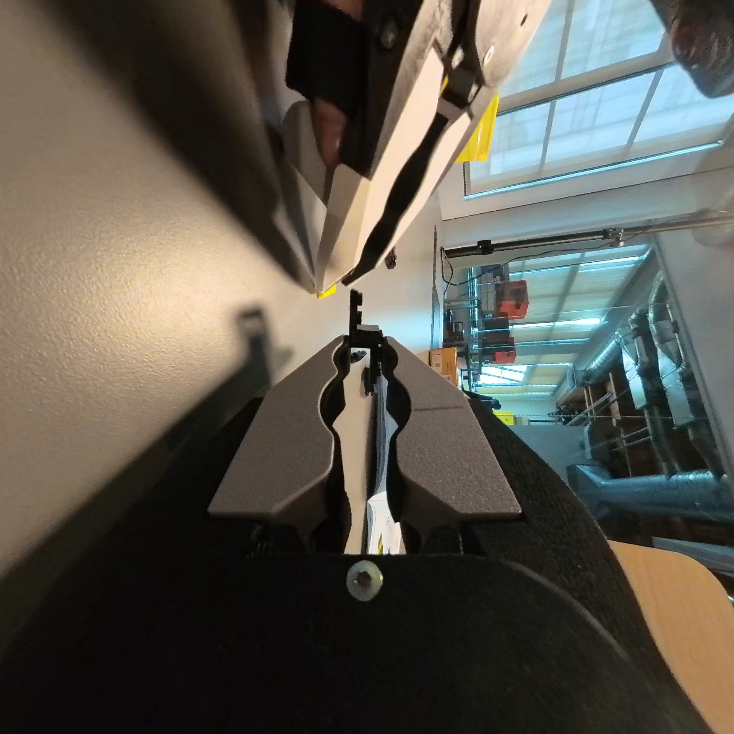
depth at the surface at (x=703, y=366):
237.2 centimeters.
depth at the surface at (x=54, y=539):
6.3 centimeters.
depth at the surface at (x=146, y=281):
8.2 centimeters.
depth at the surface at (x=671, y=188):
276.9 centimeters.
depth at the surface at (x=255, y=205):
12.3 centimeters.
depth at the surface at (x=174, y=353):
8.9 centimeters.
